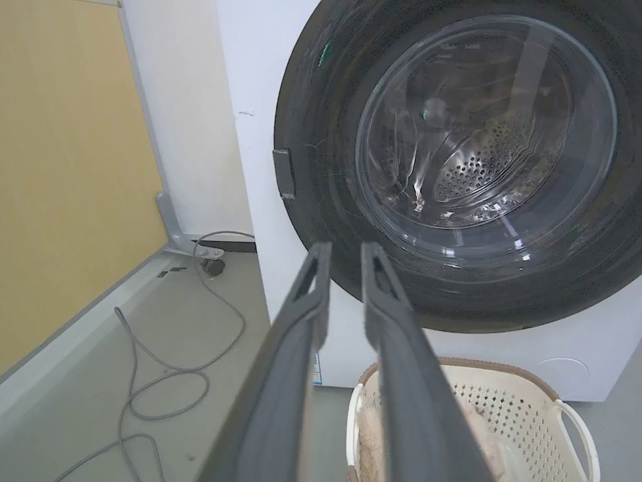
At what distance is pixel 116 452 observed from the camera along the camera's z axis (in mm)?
618

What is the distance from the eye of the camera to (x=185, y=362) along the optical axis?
79.3 cm

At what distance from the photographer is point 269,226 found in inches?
19.20

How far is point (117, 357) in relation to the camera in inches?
32.55

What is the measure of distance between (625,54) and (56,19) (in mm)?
1000

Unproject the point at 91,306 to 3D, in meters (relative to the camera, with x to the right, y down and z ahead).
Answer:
(-0.586, 0.166, 0.884)

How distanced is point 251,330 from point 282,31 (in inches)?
27.43

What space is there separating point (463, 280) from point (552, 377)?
0.292 m

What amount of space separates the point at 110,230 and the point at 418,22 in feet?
2.990

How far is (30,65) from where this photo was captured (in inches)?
26.26

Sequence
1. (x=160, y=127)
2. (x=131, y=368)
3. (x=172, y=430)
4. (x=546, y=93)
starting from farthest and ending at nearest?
1. (x=160, y=127)
2. (x=131, y=368)
3. (x=172, y=430)
4. (x=546, y=93)

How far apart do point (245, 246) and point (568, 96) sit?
1022 millimetres

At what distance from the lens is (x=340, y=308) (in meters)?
0.538

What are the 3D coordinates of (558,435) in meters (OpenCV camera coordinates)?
(0.329, 0.273, 0.422)

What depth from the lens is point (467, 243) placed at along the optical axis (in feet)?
1.567

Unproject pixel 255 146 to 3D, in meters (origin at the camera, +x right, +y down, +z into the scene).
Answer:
(-0.085, -0.122, 0.429)

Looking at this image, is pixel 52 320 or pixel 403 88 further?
pixel 52 320

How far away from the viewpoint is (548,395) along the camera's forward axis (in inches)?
17.74

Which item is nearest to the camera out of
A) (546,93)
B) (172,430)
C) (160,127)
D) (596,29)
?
(596,29)

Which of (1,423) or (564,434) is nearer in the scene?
(564,434)

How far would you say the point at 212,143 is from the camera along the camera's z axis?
1.010 m

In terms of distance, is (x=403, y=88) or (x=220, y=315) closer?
(x=403, y=88)

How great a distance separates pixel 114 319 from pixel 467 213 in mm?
958
